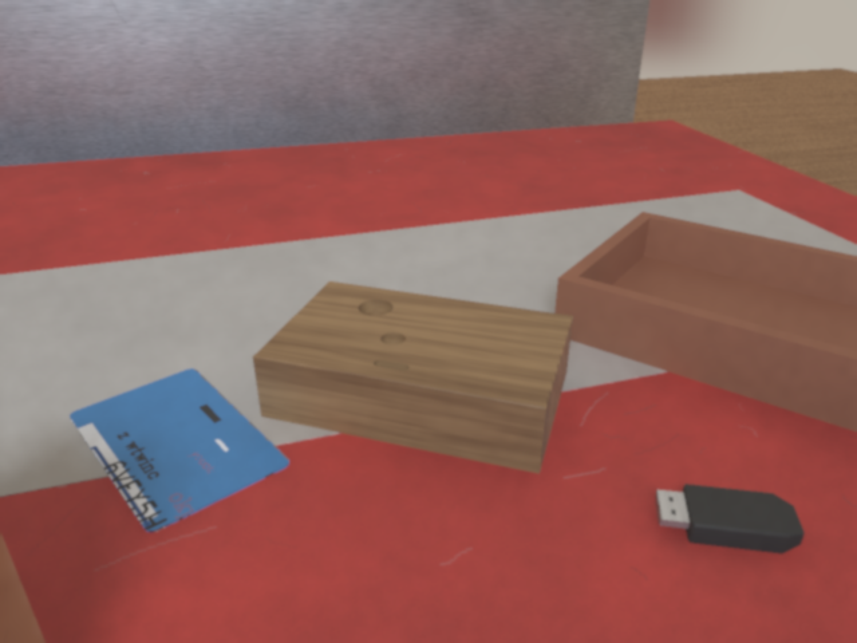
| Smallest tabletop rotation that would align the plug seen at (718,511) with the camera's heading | 80 degrees |
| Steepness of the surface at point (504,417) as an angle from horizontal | 90 degrees |
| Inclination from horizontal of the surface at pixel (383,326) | 1 degree |
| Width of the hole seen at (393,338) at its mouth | 1 centimetre |
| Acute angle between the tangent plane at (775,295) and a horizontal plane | 1 degree |
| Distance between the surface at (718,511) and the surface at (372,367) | 13 centimetres |
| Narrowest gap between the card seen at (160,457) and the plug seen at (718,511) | 13 centimetres |
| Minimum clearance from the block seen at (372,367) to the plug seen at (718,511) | 4 centimetres |
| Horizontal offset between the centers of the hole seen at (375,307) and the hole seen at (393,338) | 3 centimetres |
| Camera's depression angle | 29 degrees |
